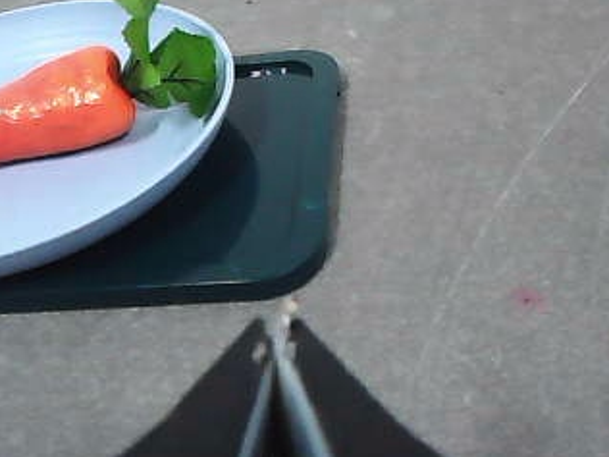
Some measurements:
Can you tell how much farther the camera is from point [494, 176] than from point [56, 448]? 2.7 inches
Estimate depth: point [185, 369]. 11.1 inches
From this vantage point, how far off is point [74, 10]? 16.8 inches
Please give distance of point [232, 332] from point [56, 448]. 2.6 inches
Which has the larger distance to the camera, point [592, 120] or point [180, 317]? point [592, 120]
How far does point [232, 332] lie from the point of view of this shot? 11.4 inches
Please determine how far apart point [180, 317] and point [185, 369] are. 0.9 inches
